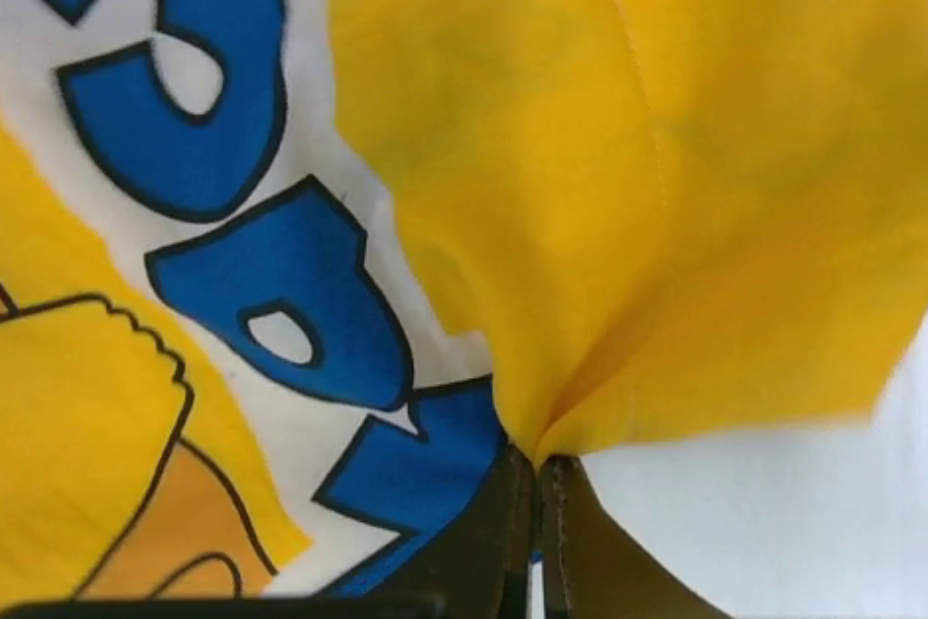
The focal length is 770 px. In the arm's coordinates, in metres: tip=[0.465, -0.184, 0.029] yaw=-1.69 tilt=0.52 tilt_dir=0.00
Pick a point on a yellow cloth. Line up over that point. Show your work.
Yellow cloth: at (645, 115)
Spot straight below the gripper: (539, 461)
Gap right in the image ≈ 0.019 m
Gap up in the image ≈ 0.064 m
Image right, in the arm's axes = (cos(yaw), sin(yaw)) = (cos(-1.69), sin(-1.69)) = (-0.119, -0.993)
Image up, in the arm's axes = (-sin(yaw), cos(yaw)) = (0.993, -0.119)
Move = gap right * image right + gap up * image up = 0.019 * (-0.119, -0.993) + 0.064 * (0.993, -0.119) = (0.061, -0.026) m
New position = tip + move = (0.465, -0.184) + (0.061, -0.026) = (0.526, -0.210) m
Distance to move = sqrt(0.061^2 + (-0.026)^2) = 0.066 m
Lined up before moving (within 0.02 m)? 0.066 >= 0.02, so no
